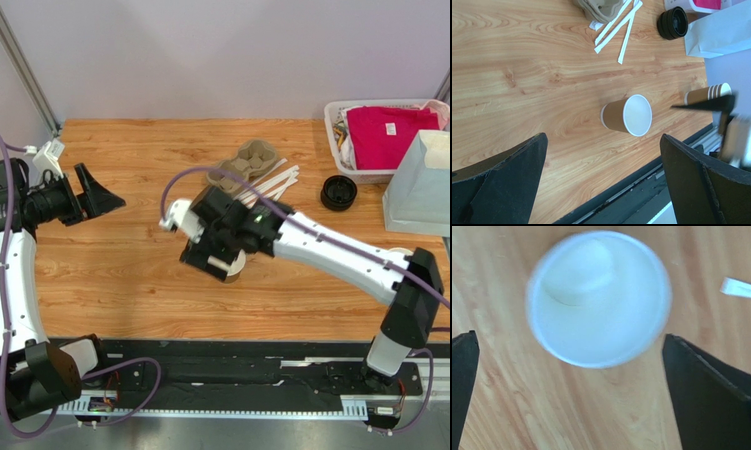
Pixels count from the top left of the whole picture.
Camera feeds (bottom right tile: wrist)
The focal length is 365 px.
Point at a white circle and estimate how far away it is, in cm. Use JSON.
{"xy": [597, 298], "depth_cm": 31.3}
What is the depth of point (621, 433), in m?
0.375
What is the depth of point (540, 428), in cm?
35.8
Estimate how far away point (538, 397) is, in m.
0.346
